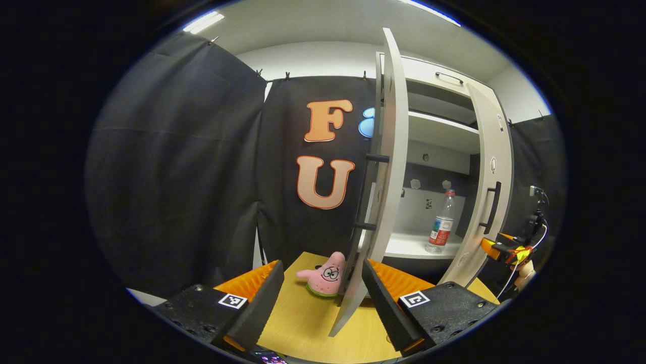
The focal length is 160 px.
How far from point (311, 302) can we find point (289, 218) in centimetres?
57.7

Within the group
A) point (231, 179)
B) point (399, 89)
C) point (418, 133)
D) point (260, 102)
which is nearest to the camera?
point (399, 89)

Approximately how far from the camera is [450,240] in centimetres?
45.8

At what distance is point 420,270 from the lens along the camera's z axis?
53.5 cm

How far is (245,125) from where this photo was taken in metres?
0.757

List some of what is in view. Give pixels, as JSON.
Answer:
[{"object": "door", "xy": [481, 232]}, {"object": "light wood-grain tabletop", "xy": [303, 323]}]

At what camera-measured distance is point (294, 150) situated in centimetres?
91.5

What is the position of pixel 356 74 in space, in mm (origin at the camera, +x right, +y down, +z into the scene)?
(231, -856, 852)

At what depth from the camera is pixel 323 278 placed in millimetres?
502

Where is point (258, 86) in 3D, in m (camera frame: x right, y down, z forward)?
(-0.421, -0.727, 0.817)

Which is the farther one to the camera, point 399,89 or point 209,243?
point 209,243

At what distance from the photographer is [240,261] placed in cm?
72.0

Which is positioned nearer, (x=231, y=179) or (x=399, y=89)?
(x=399, y=89)

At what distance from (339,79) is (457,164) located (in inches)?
36.18

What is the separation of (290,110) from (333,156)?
0.458 metres

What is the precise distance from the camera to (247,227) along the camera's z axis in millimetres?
775

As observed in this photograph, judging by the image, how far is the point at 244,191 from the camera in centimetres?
78.0

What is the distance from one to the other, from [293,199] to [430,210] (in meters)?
0.721
